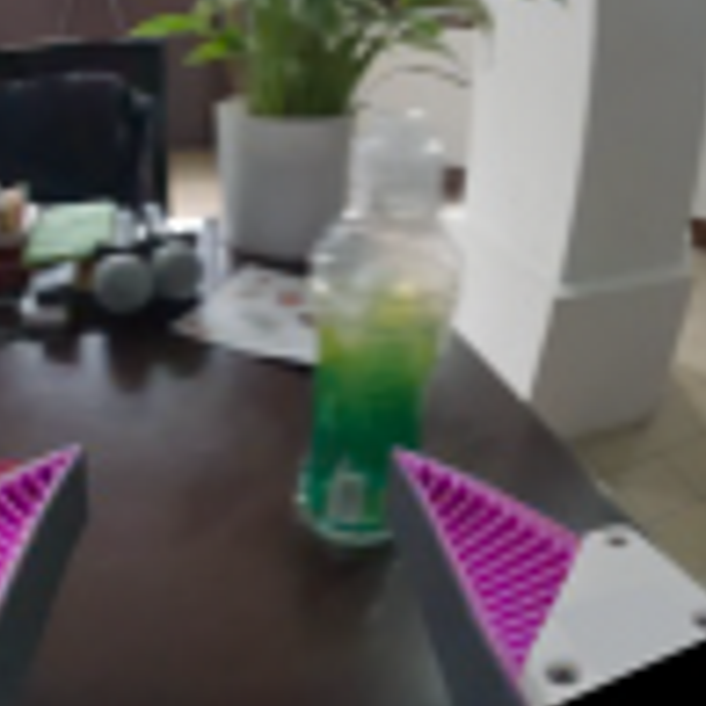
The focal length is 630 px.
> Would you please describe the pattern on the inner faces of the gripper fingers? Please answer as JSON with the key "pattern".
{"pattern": "stripes"}
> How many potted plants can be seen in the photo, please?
One potted plant
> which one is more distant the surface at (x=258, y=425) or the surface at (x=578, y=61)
The surface at (x=578, y=61) is more distant.
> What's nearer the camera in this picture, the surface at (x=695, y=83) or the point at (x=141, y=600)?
The point at (x=141, y=600), it seems.
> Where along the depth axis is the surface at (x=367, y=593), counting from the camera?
Looks like 33 centimeters.
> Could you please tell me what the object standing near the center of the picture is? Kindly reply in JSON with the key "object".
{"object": "bottle"}
